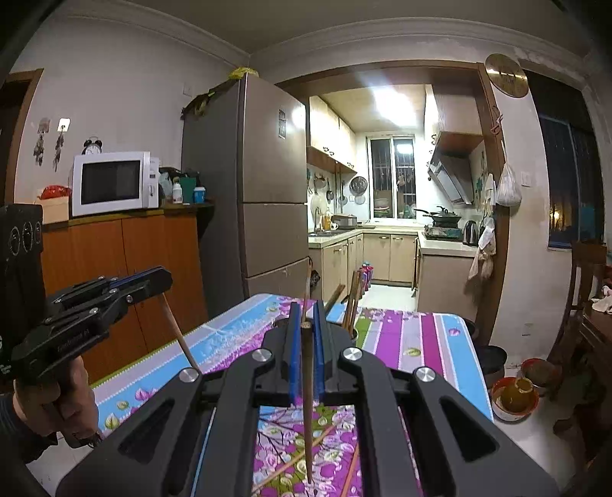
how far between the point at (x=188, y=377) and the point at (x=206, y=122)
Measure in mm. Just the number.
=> 1401
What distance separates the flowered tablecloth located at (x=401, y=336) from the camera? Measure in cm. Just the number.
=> 57.0
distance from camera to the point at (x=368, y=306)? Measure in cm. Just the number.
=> 254.0
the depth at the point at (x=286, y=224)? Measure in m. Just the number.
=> 1.296
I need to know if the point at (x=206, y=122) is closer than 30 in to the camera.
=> No
